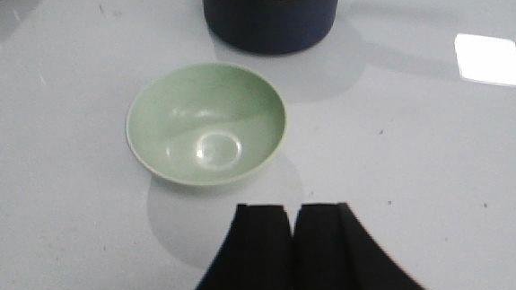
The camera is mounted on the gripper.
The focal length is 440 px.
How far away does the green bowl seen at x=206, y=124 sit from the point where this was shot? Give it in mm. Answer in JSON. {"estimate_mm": 443}
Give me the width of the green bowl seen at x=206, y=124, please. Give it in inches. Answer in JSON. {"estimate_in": 5.3}
